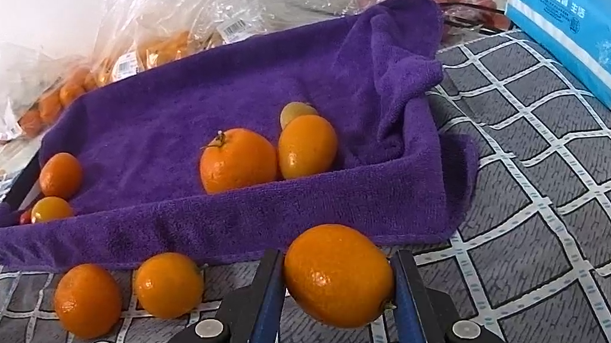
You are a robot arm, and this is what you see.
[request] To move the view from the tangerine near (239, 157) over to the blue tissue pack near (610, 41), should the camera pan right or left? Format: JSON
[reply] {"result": "right"}
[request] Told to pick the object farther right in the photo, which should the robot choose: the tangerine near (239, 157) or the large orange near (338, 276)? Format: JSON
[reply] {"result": "the large orange"}
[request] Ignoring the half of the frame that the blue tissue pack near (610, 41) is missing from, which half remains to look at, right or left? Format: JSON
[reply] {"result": "right"}
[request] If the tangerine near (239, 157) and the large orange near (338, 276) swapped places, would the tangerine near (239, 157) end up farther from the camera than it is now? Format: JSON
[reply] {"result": "no"}
